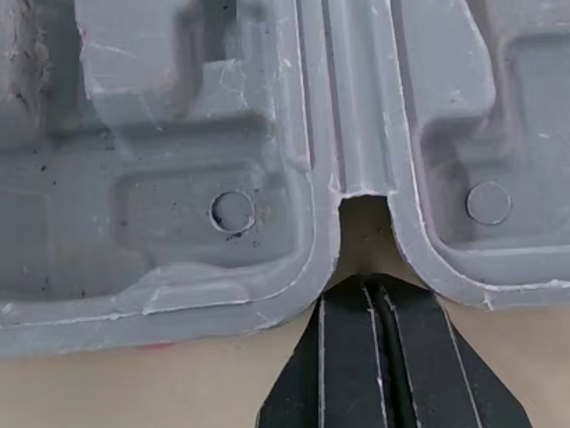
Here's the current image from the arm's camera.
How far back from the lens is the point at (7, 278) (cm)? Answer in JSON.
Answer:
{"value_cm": 10.5}
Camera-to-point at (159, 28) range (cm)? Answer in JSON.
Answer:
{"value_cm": 9.4}
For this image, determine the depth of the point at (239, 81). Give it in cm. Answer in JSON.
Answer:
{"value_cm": 10.0}
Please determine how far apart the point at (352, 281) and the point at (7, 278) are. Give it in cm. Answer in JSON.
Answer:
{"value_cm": 6.6}
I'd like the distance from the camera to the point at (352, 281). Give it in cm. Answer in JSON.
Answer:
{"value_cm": 8.6}
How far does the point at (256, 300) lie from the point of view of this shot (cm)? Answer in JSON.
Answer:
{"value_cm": 7.9}
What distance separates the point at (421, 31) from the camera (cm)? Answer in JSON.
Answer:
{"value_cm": 8.8}
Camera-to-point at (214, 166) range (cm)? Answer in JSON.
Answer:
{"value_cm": 10.6}
